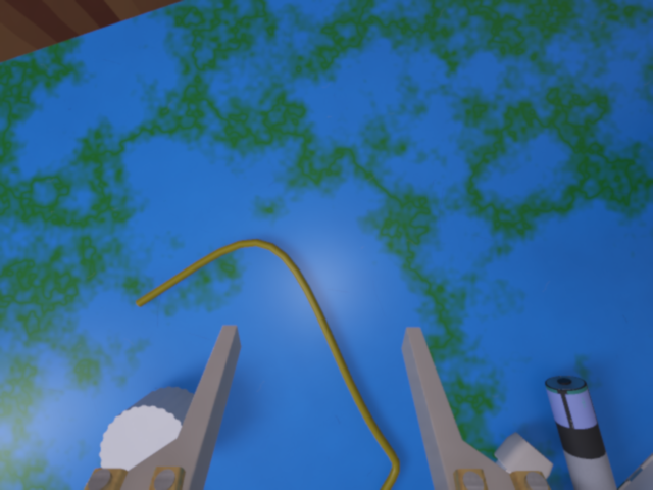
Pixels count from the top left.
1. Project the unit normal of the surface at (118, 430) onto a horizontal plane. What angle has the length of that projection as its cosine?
90°.
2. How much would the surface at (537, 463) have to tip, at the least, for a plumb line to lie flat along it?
85°.
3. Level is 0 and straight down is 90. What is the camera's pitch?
87°.
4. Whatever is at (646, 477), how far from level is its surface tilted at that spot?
90°.
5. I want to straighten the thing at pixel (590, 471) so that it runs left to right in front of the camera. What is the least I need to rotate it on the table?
76°.
